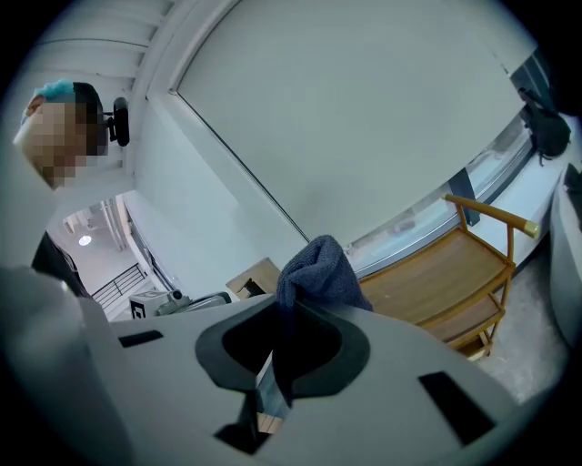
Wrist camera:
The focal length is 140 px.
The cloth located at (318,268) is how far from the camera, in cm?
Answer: 9.3
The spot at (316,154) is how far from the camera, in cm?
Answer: 59.9
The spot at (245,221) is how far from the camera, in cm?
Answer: 64.0
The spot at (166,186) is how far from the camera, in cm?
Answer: 86.6
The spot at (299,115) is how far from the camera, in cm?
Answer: 54.5
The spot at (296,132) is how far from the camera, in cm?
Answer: 59.0
